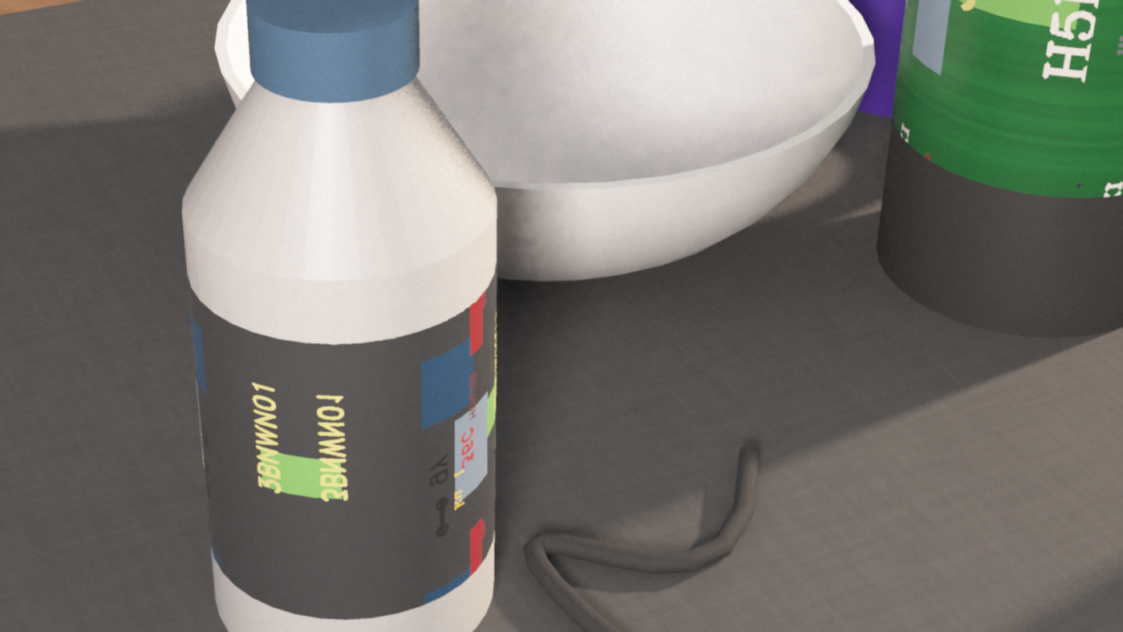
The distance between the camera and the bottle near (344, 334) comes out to 36 cm.
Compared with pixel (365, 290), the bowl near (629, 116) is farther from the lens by 24 cm.
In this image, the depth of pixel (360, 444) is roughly 37 cm.
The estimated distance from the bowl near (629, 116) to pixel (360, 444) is 24 cm.
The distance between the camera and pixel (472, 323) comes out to 38 cm.
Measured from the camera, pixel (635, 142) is 59 cm away.
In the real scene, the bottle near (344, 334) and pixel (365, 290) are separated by 1 cm, point to point.
